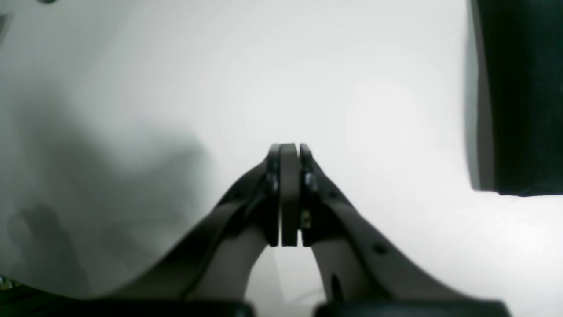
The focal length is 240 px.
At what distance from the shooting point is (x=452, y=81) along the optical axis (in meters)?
0.197

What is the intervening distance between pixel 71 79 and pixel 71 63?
16 mm

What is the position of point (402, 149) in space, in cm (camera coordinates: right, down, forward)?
(9.8, -1.0, 20.2)

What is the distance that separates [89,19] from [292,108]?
23.4 cm

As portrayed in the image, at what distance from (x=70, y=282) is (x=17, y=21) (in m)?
0.282

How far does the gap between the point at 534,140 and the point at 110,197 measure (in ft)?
1.196

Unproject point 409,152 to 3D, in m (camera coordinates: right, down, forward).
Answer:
(0.104, -0.007, 0.201)

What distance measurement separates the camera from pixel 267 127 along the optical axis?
22.9 cm

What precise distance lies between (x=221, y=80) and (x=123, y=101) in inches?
3.99

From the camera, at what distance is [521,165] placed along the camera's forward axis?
177 millimetres

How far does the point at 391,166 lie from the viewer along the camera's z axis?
0.664 ft

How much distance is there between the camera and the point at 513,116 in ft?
0.596

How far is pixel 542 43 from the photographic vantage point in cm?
18.0

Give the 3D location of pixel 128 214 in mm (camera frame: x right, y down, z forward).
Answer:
(-152, 52, 229)

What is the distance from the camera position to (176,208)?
0.229m

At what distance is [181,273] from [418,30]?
248mm

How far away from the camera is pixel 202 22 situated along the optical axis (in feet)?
0.766

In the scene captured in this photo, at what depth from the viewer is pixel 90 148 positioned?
0.236 metres
